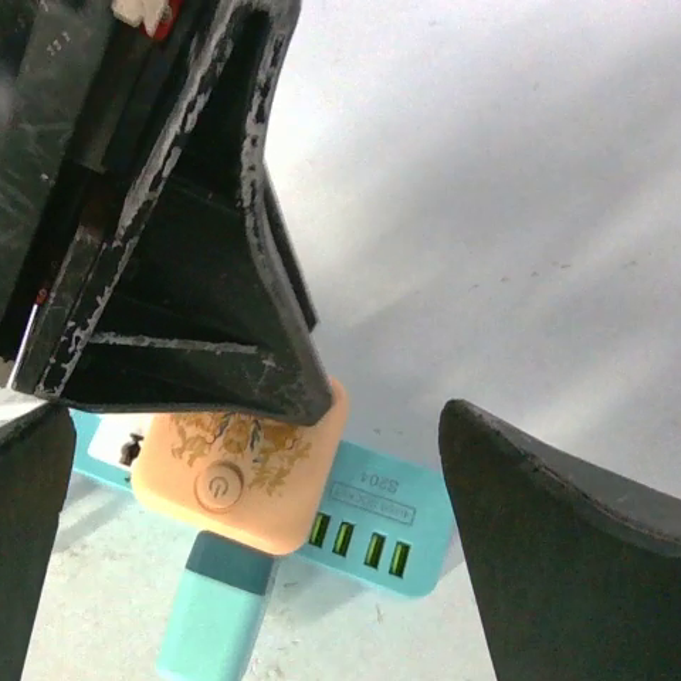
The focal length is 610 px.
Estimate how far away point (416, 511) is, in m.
0.231
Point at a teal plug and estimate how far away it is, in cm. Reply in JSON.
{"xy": [224, 585], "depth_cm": 18.7}
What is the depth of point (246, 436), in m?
0.185
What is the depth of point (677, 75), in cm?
34.7
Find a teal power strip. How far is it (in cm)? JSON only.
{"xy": [383, 528], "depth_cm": 22.9}
